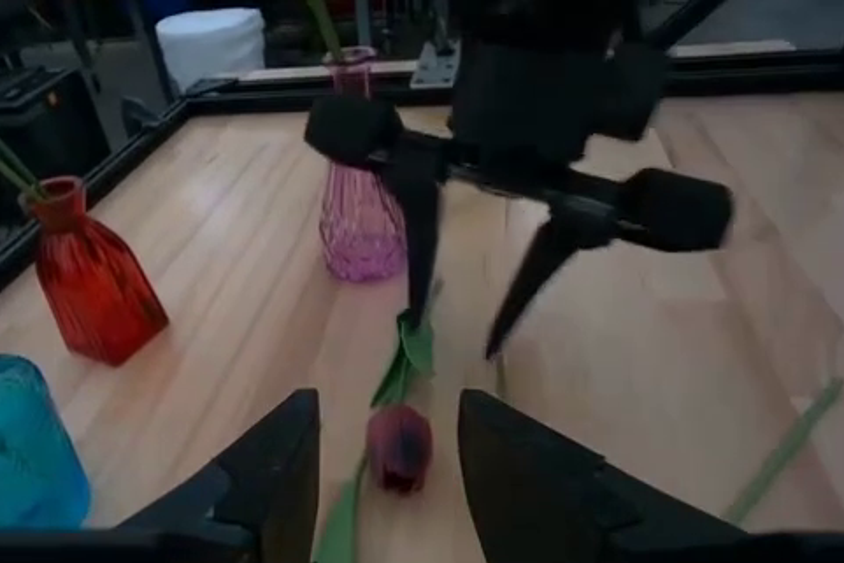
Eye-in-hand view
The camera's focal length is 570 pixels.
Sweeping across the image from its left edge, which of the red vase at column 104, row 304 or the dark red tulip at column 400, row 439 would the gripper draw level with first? the red vase
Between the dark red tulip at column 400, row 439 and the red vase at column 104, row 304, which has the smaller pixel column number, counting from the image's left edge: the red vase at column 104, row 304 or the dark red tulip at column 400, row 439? the red vase
